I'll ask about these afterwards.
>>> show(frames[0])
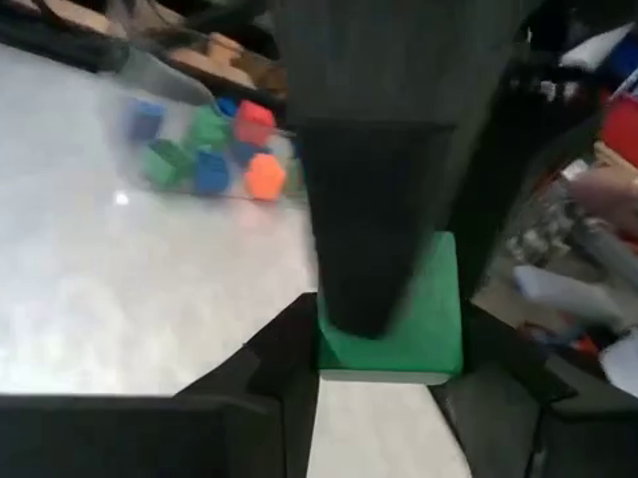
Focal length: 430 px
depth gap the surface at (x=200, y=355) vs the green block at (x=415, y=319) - 18.4 centimeters
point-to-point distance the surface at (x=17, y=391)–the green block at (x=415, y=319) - 20.9 centimeters
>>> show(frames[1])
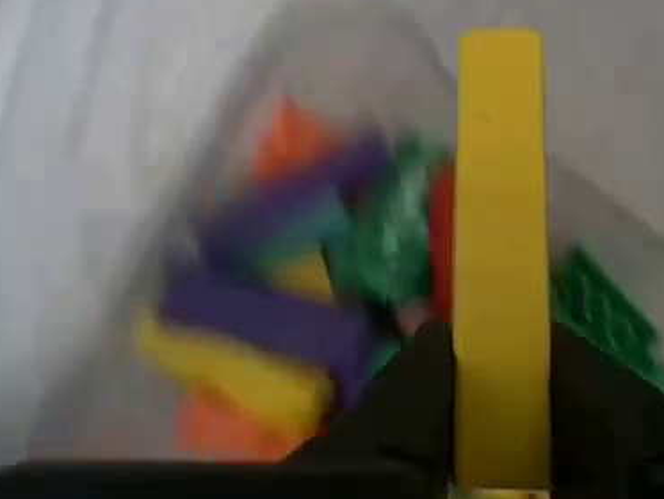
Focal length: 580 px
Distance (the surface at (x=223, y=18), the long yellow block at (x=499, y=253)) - 20.4 centimeters
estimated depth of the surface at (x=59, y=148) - 24.1 centimeters
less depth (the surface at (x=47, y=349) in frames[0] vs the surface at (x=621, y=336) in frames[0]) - The surface at (x=47, y=349) in frames[0]
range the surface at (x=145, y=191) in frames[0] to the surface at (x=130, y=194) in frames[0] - 1.3 centimeters
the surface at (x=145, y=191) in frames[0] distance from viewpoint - 35.1 centimeters
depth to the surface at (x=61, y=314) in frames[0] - 24.2 centimeters
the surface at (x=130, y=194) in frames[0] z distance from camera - 34.1 centimeters
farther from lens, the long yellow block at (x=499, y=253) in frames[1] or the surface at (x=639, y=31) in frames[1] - The surface at (x=639, y=31) in frames[1]
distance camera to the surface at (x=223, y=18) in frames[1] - 24.9 centimeters
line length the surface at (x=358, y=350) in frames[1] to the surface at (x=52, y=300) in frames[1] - 12.3 centimeters
